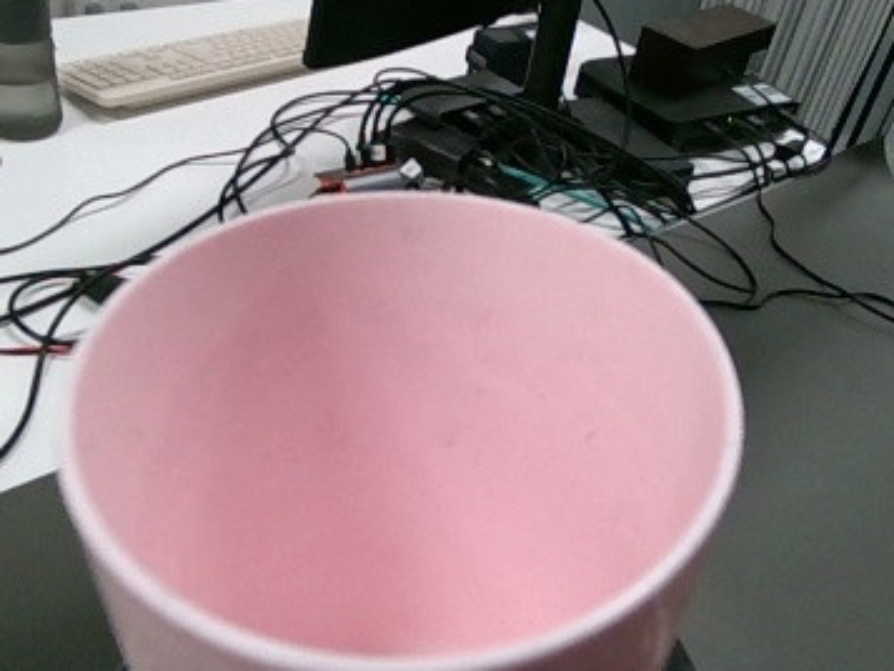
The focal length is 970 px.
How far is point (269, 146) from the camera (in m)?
1.023
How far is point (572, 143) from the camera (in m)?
1.054
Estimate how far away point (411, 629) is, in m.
0.168
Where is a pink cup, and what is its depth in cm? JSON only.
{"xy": [404, 522], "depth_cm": 15.4}
